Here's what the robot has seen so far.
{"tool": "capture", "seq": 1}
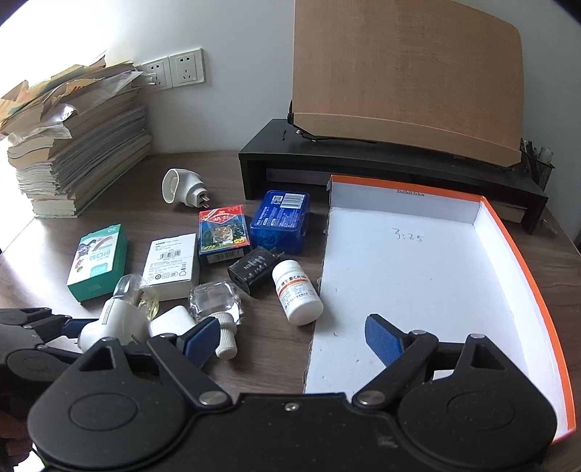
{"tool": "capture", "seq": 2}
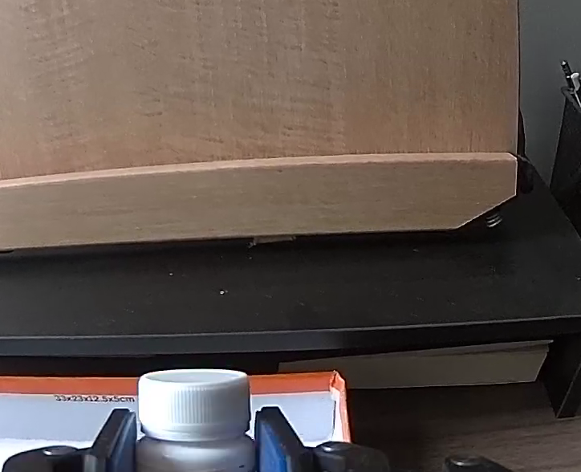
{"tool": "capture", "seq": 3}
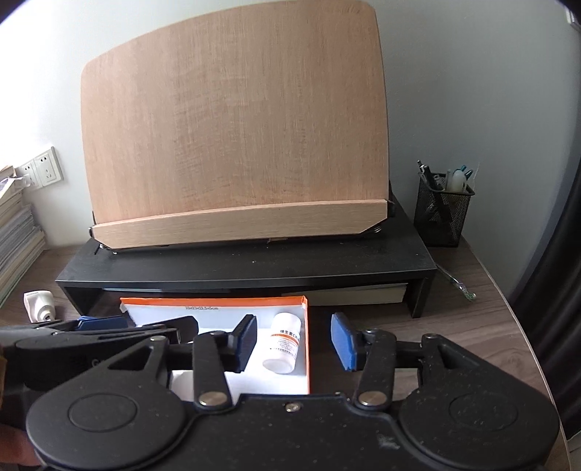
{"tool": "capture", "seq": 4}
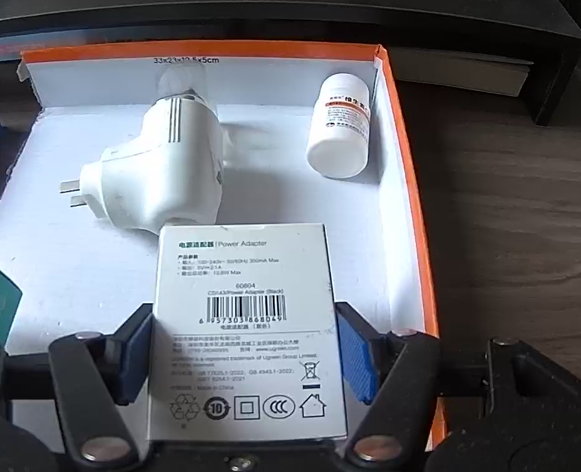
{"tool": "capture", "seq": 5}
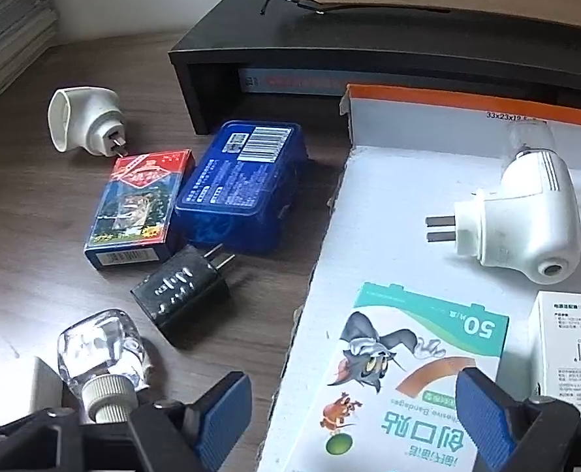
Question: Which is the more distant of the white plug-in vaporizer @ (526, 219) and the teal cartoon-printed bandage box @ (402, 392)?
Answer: The white plug-in vaporizer

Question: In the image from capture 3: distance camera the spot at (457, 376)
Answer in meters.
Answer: 0.055 m

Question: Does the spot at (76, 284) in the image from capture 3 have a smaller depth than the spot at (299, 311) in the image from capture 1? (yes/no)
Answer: No

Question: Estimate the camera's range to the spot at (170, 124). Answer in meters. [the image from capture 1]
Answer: 0.552 m

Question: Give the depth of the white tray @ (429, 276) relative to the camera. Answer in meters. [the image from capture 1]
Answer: 0.270 m

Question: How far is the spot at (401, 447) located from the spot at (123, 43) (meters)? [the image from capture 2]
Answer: 0.236 m

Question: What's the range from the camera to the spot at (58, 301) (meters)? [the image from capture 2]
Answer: 0.264 m

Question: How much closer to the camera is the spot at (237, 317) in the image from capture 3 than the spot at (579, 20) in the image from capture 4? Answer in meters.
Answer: 0.067 m

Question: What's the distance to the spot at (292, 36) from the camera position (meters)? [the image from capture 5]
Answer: 0.310 m

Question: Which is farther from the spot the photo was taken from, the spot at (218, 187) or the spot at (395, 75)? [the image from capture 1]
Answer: The spot at (218, 187)

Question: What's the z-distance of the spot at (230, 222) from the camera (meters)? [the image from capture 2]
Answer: 0.281 m

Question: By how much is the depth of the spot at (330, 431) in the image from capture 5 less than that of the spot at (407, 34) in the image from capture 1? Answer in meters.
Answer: 0.097 m

